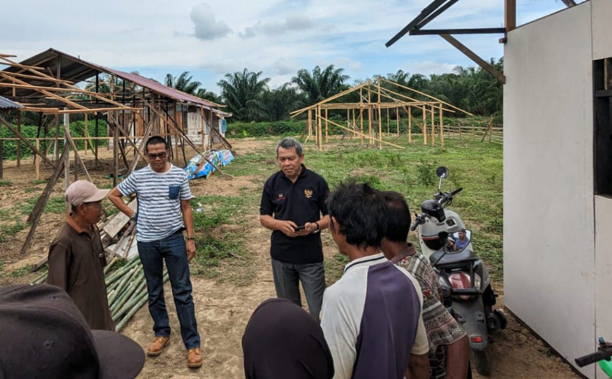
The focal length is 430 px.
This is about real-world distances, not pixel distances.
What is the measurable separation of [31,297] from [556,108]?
10.9 ft

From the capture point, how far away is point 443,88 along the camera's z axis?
3628 cm

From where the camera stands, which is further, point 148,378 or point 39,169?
point 39,169

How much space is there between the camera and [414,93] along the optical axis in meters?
34.2

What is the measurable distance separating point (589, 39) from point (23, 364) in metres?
3.26

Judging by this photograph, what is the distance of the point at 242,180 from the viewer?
12.5 m

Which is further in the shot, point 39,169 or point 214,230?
point 39,169

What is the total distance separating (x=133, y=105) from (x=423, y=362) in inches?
500

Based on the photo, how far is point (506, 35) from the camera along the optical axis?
12.4 feet

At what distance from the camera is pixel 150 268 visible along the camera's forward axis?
11.0ft

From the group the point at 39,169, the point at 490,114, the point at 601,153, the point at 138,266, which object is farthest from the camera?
the point at 490,114

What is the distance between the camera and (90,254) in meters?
2.59

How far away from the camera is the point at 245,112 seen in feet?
122

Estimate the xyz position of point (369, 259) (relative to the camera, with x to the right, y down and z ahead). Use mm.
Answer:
(215, 236, 1471)

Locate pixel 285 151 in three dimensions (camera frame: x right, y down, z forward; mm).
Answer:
(-139, -260, 2949)

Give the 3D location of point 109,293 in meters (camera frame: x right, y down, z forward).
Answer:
(-2.06, 1.09, 4.55)

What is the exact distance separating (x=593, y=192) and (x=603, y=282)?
22.0 inches

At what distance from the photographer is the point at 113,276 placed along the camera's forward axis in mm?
4977

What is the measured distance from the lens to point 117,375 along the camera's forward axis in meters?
1.03

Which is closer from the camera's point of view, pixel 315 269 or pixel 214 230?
pixel 315 269

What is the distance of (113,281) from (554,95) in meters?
4.69

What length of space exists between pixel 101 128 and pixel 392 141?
1855cm

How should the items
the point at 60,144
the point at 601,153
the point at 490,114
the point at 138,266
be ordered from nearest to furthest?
the point at 601,153 < the point at 138,266 < the point at 60,144 < the point at 490,114
